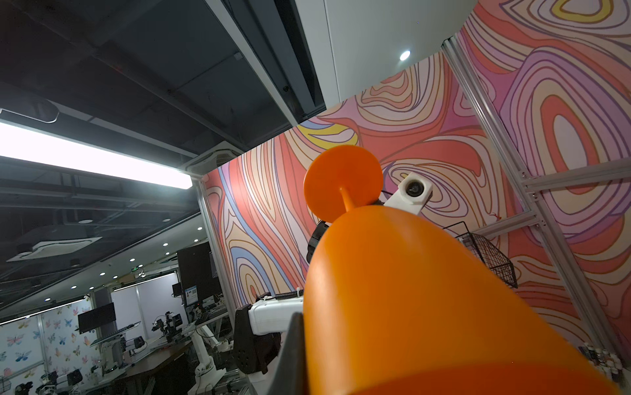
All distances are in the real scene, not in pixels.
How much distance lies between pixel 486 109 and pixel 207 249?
111.0cm

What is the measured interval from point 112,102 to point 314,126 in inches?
112.74

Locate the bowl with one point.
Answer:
[409,290]

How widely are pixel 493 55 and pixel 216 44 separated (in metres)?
2.650

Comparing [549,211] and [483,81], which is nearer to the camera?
[549,211]

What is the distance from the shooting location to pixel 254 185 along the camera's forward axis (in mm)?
867

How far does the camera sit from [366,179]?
0.641ft

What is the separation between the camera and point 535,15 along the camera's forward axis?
19.18 inches

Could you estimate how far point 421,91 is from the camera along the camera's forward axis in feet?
2.461

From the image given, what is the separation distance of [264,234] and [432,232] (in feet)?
2.589

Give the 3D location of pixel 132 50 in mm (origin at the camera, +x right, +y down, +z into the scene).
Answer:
(-1720, -1393, 2232)

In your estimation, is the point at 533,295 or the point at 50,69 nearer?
the point at 533,295

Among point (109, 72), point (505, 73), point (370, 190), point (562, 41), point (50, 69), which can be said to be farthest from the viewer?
point (109, 72)

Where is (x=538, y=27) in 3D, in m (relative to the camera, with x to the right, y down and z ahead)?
(0.523, -0.352, 0.489)

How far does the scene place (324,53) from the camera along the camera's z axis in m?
2.147

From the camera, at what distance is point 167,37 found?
2226 mm

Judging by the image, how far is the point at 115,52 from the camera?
2.204 meters

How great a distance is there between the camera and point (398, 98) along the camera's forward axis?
766mm
